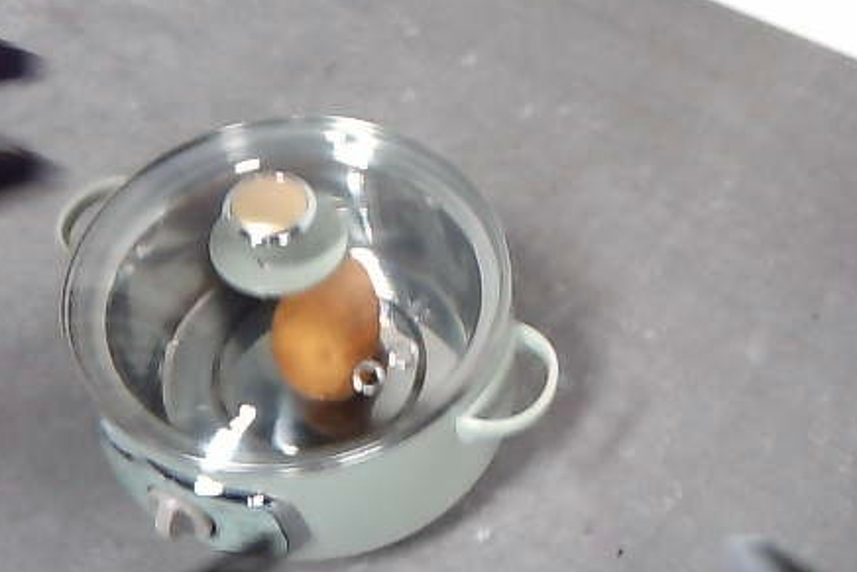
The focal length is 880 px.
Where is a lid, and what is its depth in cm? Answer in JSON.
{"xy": [437, 248], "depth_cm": 54.1}
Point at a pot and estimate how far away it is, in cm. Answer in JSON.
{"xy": [378, 506], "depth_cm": 47.4}
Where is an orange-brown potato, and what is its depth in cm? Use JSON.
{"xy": [327, 335], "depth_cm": 50.2}
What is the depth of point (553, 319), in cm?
64.3
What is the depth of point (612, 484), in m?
0.575
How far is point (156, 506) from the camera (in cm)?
45.8
